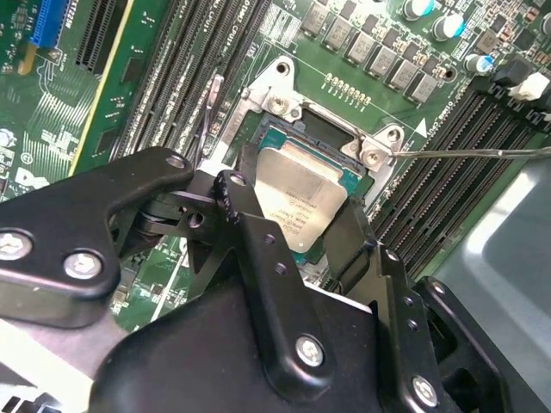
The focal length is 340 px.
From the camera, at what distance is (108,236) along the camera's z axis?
6.7 centimetres

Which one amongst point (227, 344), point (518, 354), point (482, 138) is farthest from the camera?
point (482, 138)

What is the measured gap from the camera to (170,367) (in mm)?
53

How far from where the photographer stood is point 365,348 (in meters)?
0.078

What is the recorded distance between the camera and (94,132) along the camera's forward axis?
0.122m

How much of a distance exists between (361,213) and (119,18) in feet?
0.395

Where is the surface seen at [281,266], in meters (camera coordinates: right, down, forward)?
(0.002, 0.014, 0.079)

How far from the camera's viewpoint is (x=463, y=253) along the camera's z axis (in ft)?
0.561

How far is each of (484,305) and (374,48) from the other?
0.120m

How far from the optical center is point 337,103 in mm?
146

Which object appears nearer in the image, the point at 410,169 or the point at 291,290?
the point at 291,290

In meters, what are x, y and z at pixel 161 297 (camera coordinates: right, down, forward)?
(-0.061, 0.050, 0.184)

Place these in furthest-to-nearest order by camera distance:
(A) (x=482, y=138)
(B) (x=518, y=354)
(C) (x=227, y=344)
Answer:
(A) (x=482, y=138)
(B) (x=518, y=354)
(C) (x=227, y=344)

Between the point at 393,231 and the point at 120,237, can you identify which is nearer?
the point at 120,237

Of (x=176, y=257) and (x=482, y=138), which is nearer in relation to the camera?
(x=482, y=138)

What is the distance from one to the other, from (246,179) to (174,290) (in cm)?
9.6

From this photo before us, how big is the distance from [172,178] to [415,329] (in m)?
0.076

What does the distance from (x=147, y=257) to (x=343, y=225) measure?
3.97 inches

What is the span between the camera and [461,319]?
4.01 inches

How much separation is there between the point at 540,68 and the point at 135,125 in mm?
173

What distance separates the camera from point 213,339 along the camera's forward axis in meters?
0.062

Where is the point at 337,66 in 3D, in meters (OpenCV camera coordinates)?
(0.026, -0.057, 0.140)

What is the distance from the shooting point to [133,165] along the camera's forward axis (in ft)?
0.302
